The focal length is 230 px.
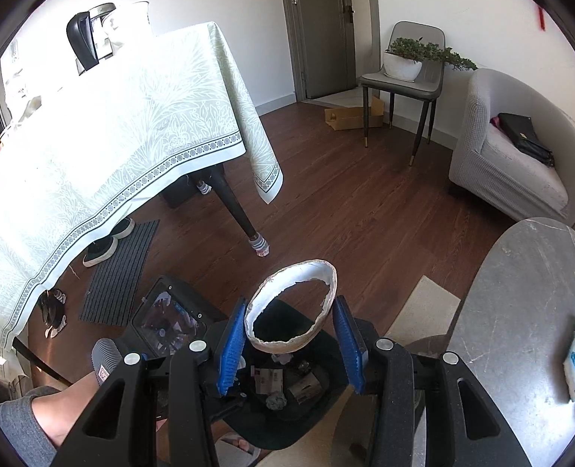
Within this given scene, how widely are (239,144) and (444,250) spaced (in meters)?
0.78

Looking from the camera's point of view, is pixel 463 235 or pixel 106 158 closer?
pixel 106 158

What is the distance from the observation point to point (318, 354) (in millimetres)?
485

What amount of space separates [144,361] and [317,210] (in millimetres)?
900

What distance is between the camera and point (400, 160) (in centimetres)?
112.5

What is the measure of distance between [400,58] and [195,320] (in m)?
1.31

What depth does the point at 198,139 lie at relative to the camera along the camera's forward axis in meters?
0.38

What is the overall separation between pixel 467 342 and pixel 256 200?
3.232 feet

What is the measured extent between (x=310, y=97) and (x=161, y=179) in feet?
6.92

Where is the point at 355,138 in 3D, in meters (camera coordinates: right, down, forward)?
(0.433, -0.614, 1.339)

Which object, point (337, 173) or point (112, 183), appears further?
point (337, 173)

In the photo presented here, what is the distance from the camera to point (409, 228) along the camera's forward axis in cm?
80.8

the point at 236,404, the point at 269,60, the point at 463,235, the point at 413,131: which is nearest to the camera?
the point at 236,404

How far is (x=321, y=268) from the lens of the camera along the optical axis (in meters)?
0.13

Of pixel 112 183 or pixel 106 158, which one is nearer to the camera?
pixel 106 158

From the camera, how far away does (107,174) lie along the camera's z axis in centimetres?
29.3

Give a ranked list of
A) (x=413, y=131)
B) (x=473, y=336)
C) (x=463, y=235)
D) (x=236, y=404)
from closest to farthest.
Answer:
(x=473, y=336) → (x=236, y=404) → (x=463, y=235) → (x=413, y=131)

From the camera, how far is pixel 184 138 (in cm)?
36.8

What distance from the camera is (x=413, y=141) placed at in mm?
1269

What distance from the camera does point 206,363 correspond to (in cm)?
6.8

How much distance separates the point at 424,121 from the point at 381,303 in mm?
906

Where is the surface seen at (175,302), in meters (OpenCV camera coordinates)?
(-0.089, 0.054, 0.161)

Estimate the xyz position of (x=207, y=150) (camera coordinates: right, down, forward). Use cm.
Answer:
(-15.1, -15.9, 39.9)
